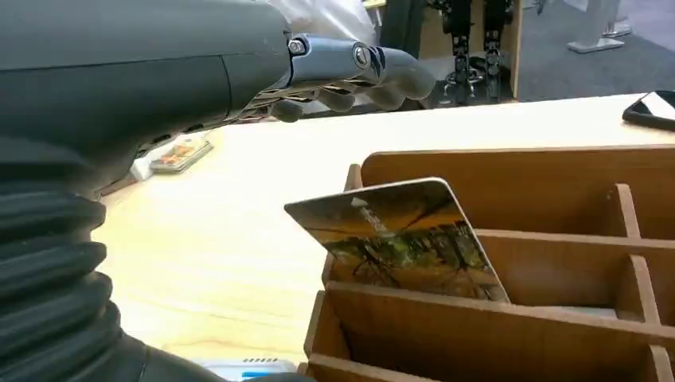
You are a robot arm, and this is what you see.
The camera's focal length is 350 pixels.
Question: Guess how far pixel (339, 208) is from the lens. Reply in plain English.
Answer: Pixel (339, 208) has a depth from the camera of 10.3 centimetres.

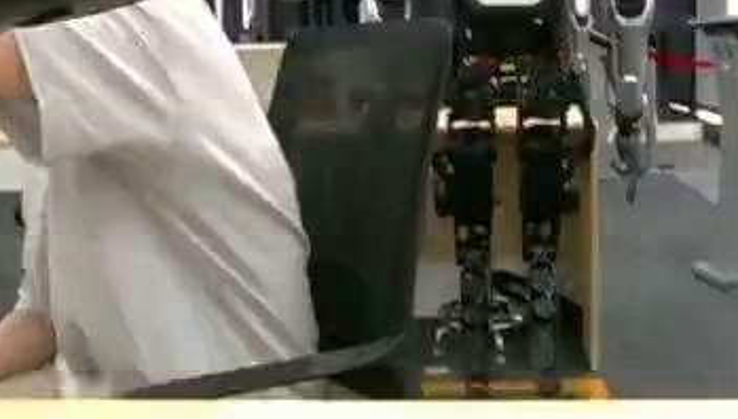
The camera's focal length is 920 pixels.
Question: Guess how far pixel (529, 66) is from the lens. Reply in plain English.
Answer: Pixel (529, 66) has a depth from the camera of 211.9 centimetres.

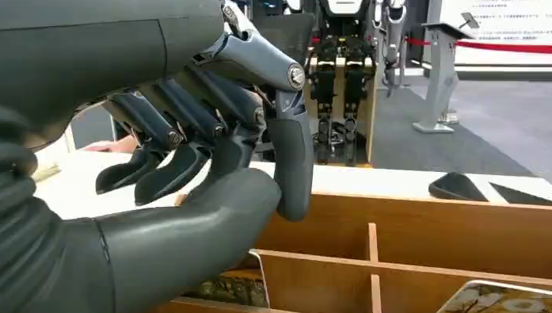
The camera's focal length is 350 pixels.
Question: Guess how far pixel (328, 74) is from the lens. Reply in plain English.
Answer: Pixel (328, 74) has a depth from the camera of 209.6 centimetres.

